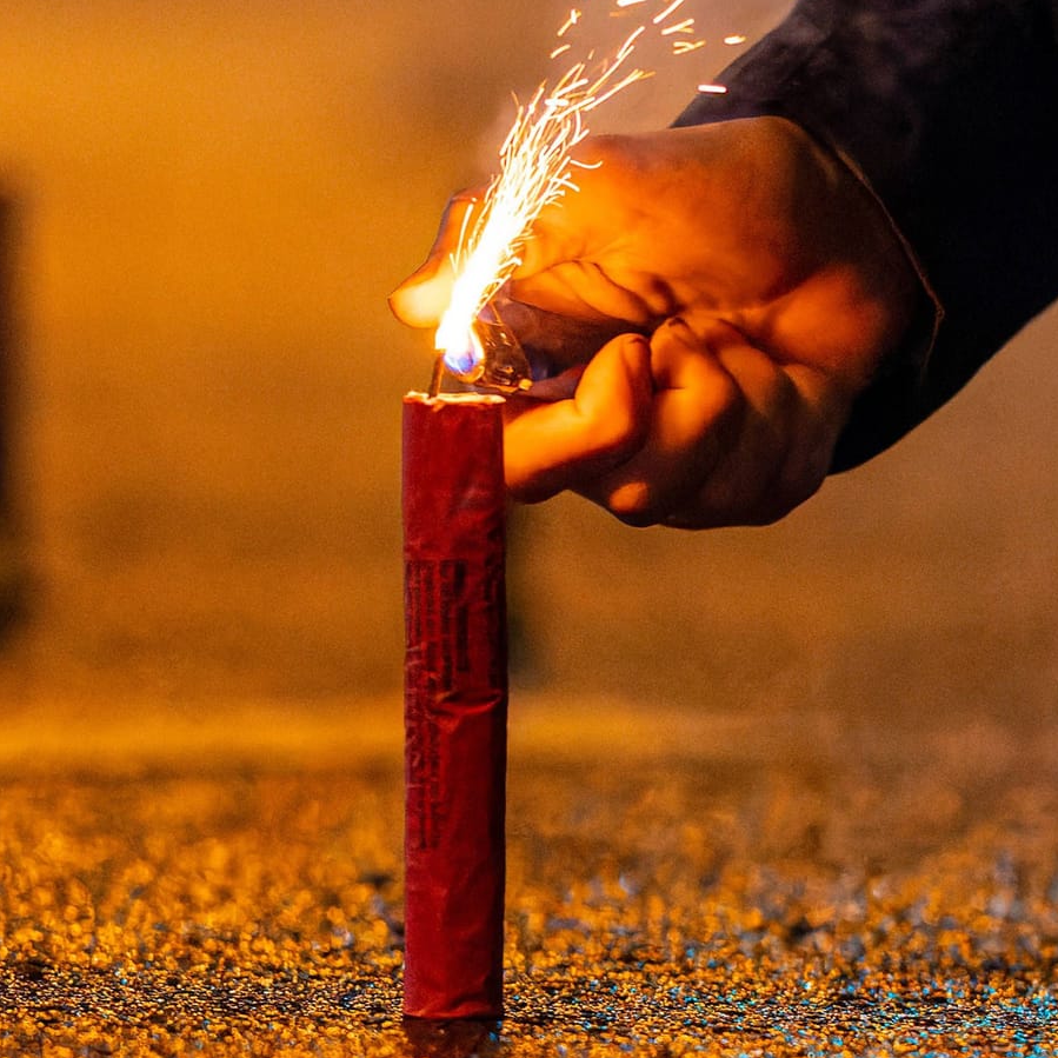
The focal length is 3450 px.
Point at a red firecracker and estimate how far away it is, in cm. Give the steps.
Pixel: (454, 705)
Edge pixels: (454, 398), (454, 1017)
Span in the image = 1017 - 398 = 619 px
True span ≈ 15.5 cm
Distance from the camera = focal length * true span / span in the image = 3450 * 15.5 / 619 = 86.4 cm
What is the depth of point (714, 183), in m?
0.913
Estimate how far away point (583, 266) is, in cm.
90.2
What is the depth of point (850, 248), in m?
0.964
